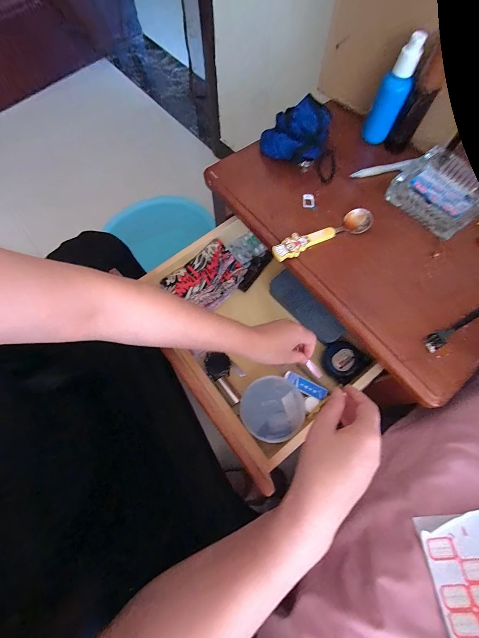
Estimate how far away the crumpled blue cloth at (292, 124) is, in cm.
44.5
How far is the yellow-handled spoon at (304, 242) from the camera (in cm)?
40.1
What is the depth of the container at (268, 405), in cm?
44.5
